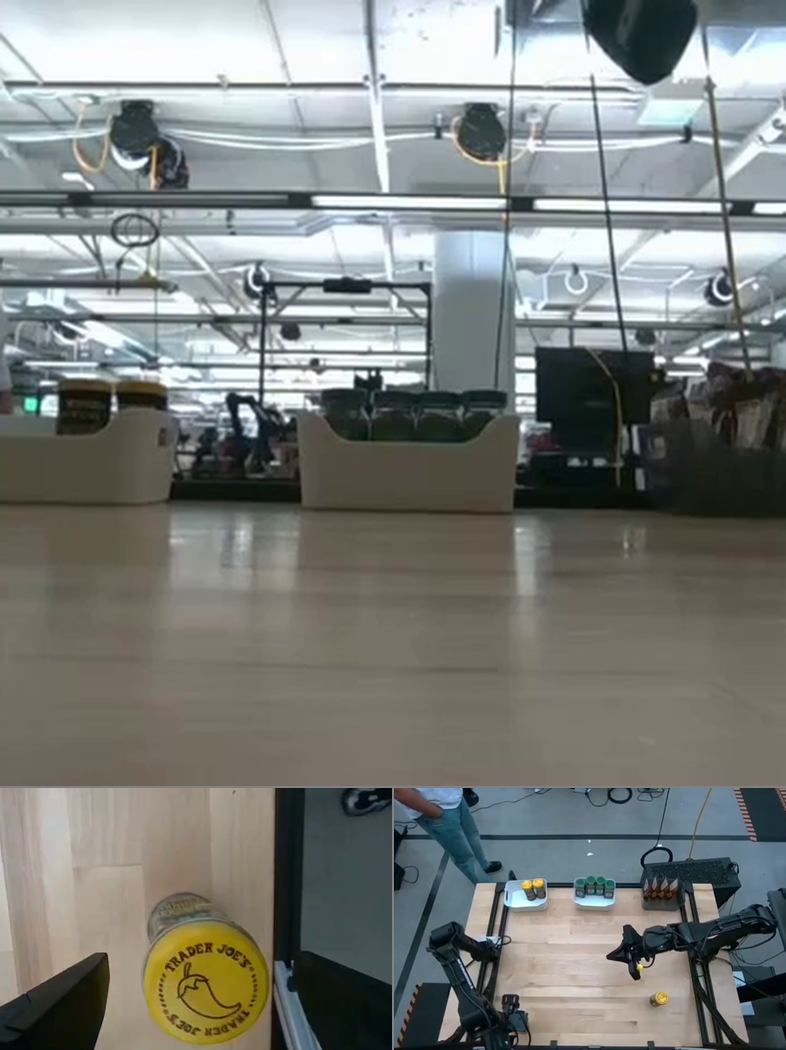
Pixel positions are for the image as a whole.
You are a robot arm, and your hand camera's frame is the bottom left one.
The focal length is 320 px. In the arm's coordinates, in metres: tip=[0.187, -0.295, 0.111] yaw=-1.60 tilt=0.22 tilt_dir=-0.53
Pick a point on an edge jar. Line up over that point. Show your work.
Edge jar: at (204, 992)
Spot straight below the gripper: (194, 963)
Gap right in the image ≈ 0.004 m
Gap up in the image ≈ -0.012 m
Image right, in the arm's axes = (cos(yaw), sin(yaw)) = (cos(-1.60), sin(-1.60)) = (-0.029, -1.000)
Image up, in the arm's axes = (-sin(yaw), cos(yaw)) = (1.000, -0.029)
Move = gap right · image right + gap up · image up = 0.004 · (-0.029, -1.000) + (-0.012) · (1.000, -0.029) = (-0.012, -0.004) m
New position = tip + move = (0.187, -0.295) + (-0.012, -0.004) = (0.175, -0.299) m
Distance to move = √((-0.012)² + (-0.004)²) = 0.013 m
Already lined up (within 0.02 m)? 0.013 < 0.02, so yes
